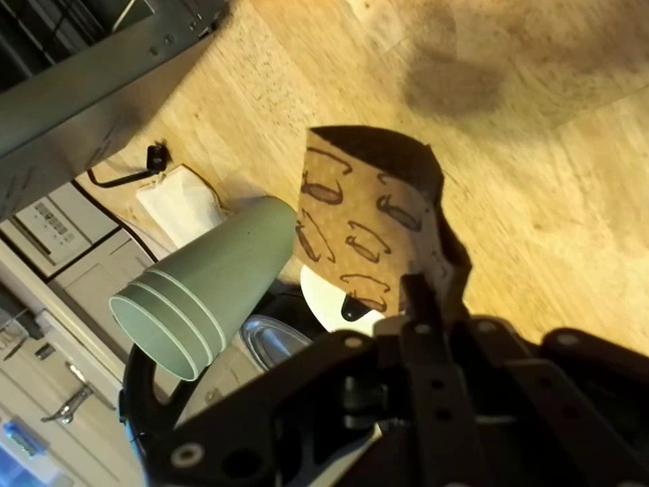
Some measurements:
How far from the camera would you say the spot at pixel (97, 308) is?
~1.636 metres

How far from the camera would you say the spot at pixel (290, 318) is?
~0.506 metres

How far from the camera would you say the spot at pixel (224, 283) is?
~0.398 metres

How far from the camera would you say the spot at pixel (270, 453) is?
~0.087 metres

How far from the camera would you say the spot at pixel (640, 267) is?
~0.292 metres

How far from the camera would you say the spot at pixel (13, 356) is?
~2.005 metres

